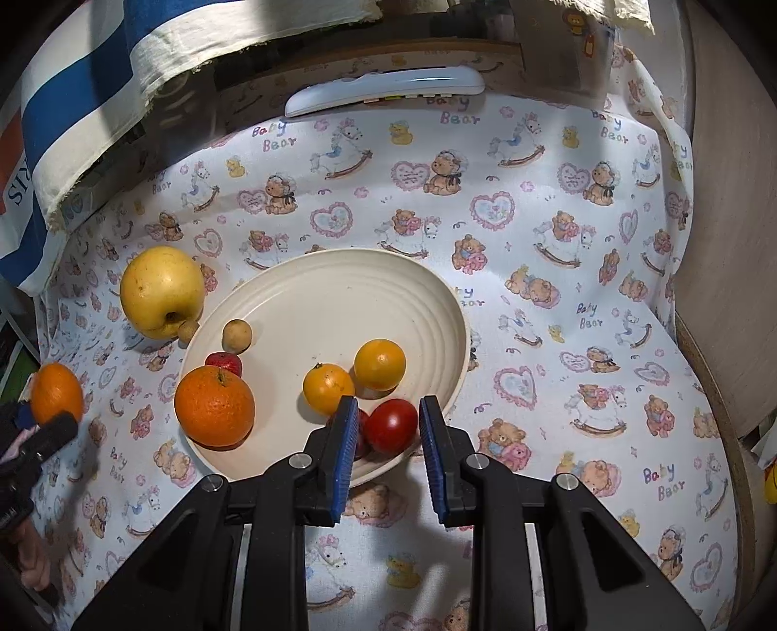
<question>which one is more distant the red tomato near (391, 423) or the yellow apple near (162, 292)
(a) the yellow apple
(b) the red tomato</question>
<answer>a</answer>
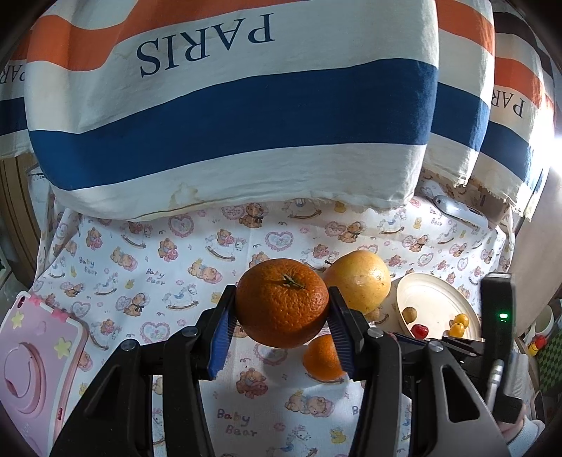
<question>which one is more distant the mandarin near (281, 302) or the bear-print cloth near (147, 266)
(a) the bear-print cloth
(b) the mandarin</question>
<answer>a</answer>
